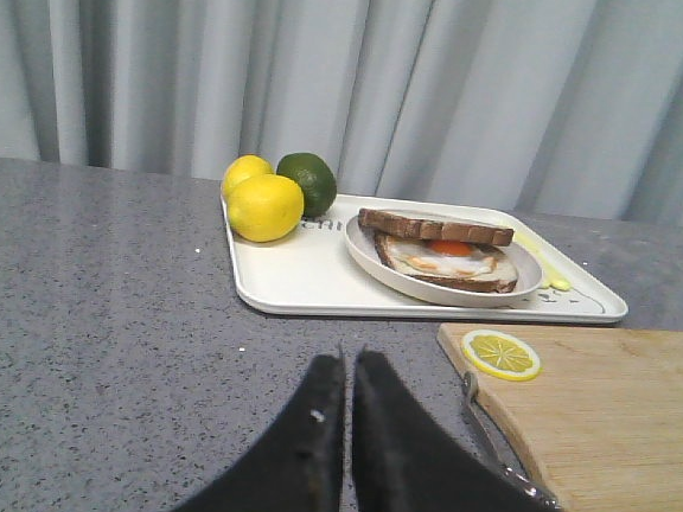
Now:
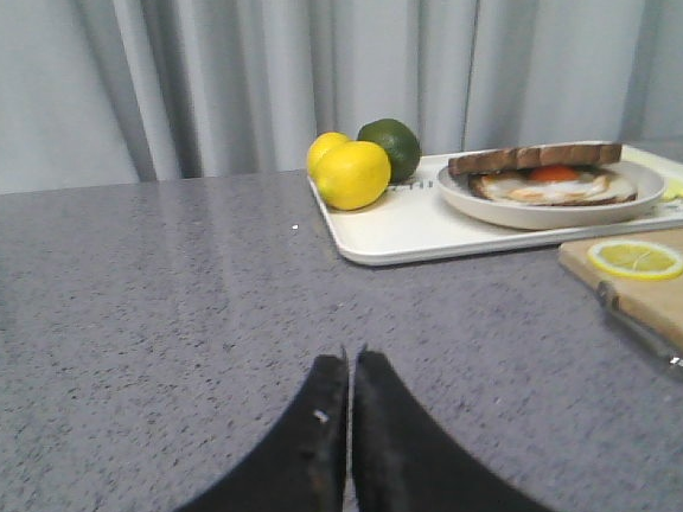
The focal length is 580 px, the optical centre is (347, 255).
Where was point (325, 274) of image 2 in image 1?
[217, 314]
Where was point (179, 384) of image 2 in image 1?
[42, 426]
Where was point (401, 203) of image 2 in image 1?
[308, 243]
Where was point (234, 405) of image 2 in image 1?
[96, 460]
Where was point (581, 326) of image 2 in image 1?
[441, 415]
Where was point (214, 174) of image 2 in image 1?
[122, 167]
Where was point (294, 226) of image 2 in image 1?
[197, 250]
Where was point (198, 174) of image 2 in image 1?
[105, 163]
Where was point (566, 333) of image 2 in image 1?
hidden
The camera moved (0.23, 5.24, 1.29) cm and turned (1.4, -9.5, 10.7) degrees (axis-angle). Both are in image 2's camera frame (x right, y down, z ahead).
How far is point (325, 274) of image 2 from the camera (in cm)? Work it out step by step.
Same point in image 1: (217, 314)
Lens distortion: small
Without the rotation = (217, 314) rotated by (-1.4, 9.5, -10.7) degrees = (329, 341)
Disparity in y = 341 − 274 = 67 px
Pixels from centre = 341 − 255 = 86 px
Depth = (focal length × move down − pixels from centre × move ahead) ÷ disparity = (580 × 5.24 − 86 × 1.29) ÷ 67 = (3039.2 − 110.94) ÷ 67 = 2928.26 ÷ 67 = 43.7 cm
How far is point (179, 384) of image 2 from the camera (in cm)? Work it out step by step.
Same point in image 1: (42, 426)
Lens distortion: small
Without the rotation = (42, 426) rotated by (-1.4, 9.5, -10.7) degrees = (189, 472)
Disparity in y = 472 − 384 = 88 px
Pixels from centre = 472 − 255 = 217 px
Depth = (focal length × move down − pixels from centre × move ahead) ÷ disparity = (580 × 5.24 − 217 × 1.29) ÷ 88 = (3039.2 − 279.93) ÷ 88 = 2759.27 ÷ 88 = 31.4 cm
